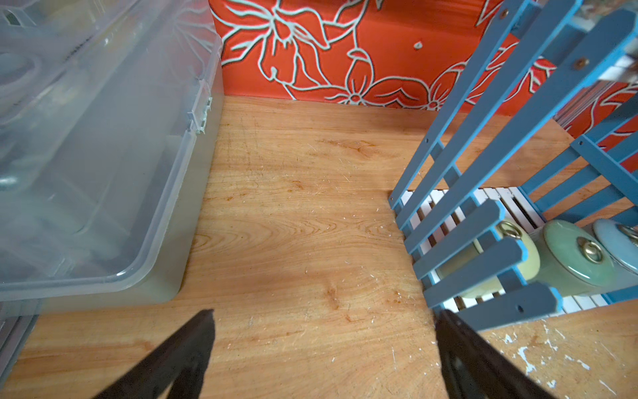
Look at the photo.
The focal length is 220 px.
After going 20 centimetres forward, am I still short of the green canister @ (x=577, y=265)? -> No
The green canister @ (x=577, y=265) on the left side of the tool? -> No
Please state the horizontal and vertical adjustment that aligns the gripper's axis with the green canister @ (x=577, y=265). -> 28.5 centimetres to the right, 9.3 centimetres down
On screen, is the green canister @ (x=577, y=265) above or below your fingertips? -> Above
